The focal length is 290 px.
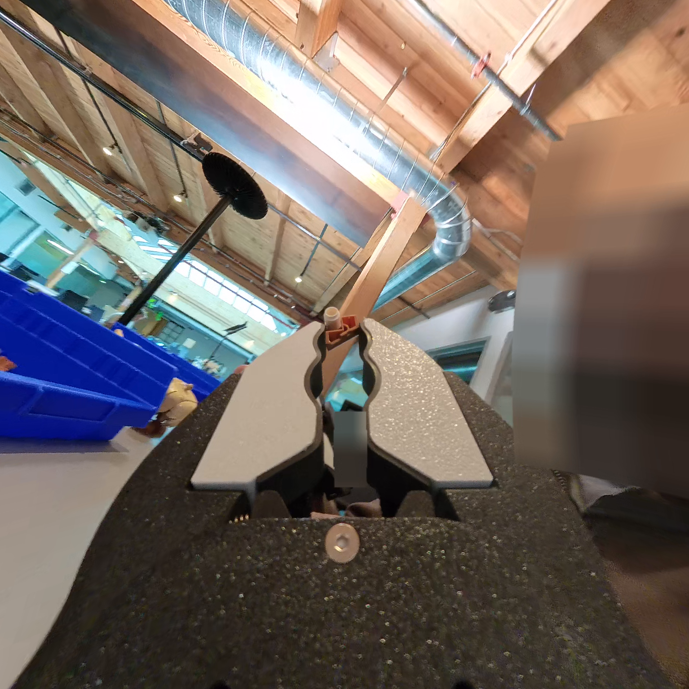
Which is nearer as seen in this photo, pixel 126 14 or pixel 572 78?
pixel 572 78

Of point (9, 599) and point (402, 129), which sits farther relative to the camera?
point (402, 129)

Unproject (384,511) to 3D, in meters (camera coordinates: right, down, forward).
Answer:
(0.051, 0.218, 0.377)

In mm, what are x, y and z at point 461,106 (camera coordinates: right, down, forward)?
(861, -1759, 2160)

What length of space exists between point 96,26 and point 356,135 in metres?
2.045

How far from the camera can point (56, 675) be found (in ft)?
0.129

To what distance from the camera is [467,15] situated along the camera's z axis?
175.2 cm

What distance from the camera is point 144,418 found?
0.338m

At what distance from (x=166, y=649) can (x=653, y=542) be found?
285mm

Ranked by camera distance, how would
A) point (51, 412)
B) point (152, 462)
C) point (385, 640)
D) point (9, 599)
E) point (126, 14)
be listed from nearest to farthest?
1. point (385, 640)
2. point (152, 462)
3. point (9, 599)
4. point (51, 412)
5. point (126, 14)

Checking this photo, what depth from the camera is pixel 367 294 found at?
2081mm

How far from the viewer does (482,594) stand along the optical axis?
0.044 m

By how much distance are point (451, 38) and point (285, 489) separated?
7.054ft

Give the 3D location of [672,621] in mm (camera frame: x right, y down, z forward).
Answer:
(175, 148, 154)

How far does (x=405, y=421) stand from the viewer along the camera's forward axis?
0.254 ft

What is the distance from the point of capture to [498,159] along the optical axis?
90.84 inches

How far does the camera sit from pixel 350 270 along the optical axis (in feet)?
14.336

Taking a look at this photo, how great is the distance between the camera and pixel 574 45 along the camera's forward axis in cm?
164.1

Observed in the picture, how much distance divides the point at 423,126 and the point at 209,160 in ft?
5.892

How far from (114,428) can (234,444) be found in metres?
0.339

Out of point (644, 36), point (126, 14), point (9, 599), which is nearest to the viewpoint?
point (9, 599)

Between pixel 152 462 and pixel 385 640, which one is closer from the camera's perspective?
pixel 385 640
